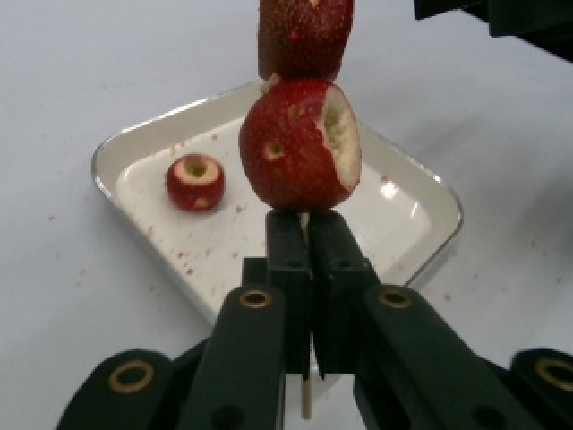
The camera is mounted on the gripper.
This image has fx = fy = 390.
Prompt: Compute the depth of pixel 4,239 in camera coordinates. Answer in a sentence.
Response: Seen from the camera, pixel 4,239 lies at a depth of 6.4 inches.

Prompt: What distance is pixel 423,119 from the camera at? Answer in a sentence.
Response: Pixel 423,119 is at a depth of 11.7 inches.

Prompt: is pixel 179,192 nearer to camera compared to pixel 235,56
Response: Yep

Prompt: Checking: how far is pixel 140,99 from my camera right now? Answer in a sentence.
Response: Pixel 140,99 appears at a camera distance of 9.6 inches.

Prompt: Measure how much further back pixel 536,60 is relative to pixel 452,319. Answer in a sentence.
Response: The depth offset of pixel 536,60 relative to pixel 452,319 is 8.9 inches.

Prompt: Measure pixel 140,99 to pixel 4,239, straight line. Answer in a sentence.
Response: Between pixel 140,99 and pixel 4,239, the distance is 4.8 inches.

